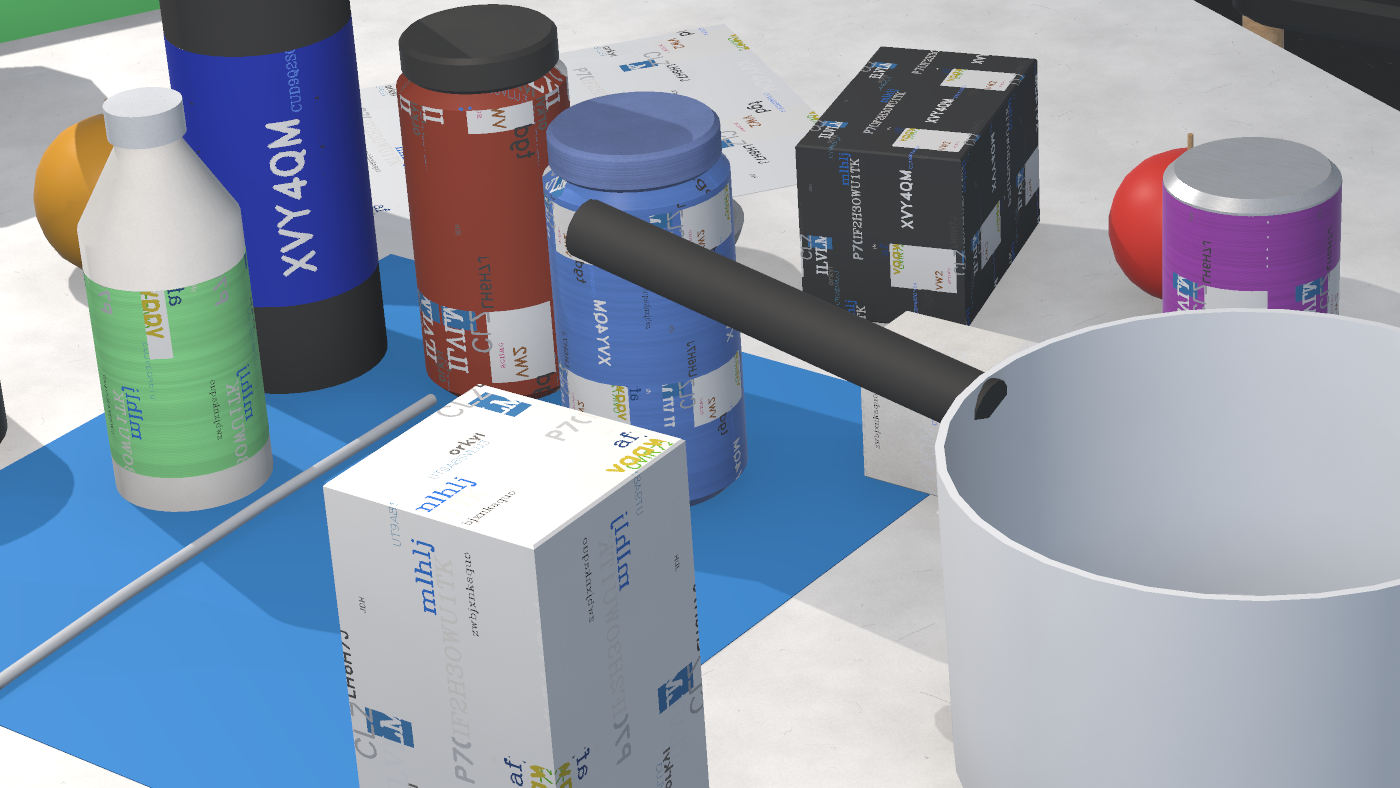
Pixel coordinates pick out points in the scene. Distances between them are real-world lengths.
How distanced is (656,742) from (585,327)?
35.5cm

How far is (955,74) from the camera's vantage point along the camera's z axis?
152.5 cm

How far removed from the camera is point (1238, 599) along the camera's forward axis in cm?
104.7

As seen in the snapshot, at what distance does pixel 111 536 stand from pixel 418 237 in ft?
0.573

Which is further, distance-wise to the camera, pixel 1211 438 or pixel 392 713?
pixel 1211 438

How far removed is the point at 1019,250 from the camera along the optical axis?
1544mm

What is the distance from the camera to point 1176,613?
3.458ft

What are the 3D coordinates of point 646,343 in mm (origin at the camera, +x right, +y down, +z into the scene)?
(-20, -19, 1315)

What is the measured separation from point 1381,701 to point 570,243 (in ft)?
1.147

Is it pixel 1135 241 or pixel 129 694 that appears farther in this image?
pixel 1135 241

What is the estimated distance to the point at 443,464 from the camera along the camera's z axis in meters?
0.961

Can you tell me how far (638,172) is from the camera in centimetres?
128.7

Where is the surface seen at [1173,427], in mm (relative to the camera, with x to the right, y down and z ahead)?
(166, 12, 1238)

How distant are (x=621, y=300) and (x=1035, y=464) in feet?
0.590

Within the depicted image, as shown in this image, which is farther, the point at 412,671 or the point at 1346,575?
the point at 1346,575

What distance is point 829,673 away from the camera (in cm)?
124.2

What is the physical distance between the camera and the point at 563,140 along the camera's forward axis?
1.301 metres

